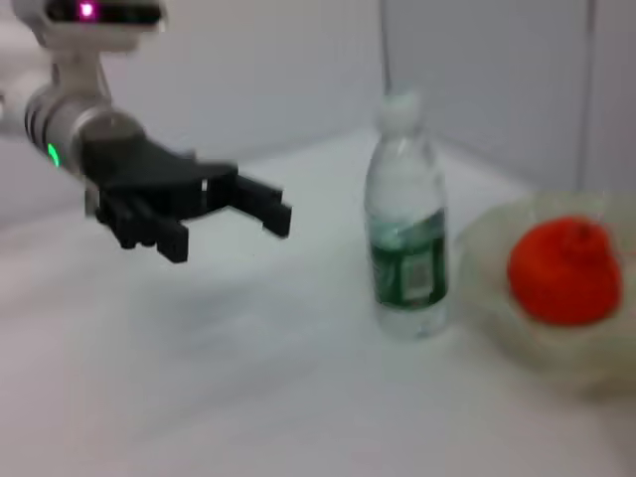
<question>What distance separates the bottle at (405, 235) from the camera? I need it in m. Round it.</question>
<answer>0.43 meters.</answer>
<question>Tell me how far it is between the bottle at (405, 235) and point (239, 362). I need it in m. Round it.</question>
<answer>0.17 meters.</answer>
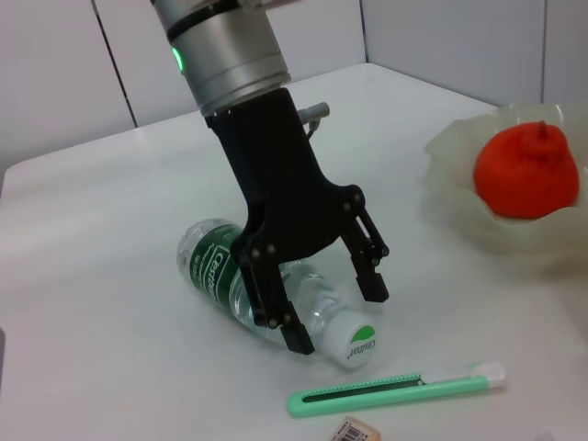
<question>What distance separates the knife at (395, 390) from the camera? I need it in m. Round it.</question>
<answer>0.33 meters.</answer>
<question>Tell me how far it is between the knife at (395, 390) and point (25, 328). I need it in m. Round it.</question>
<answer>0.31 meters.</answer>
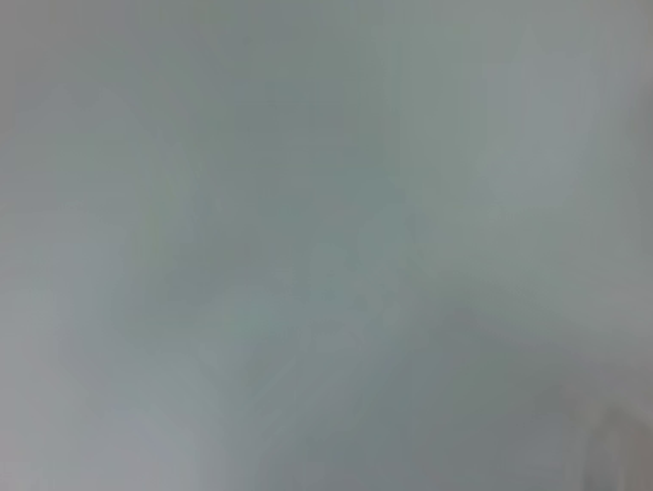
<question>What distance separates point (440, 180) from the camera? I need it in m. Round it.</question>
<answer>0.22 meters.</answer>
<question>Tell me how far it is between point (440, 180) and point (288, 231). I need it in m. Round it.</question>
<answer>0.03 meters.</answer>
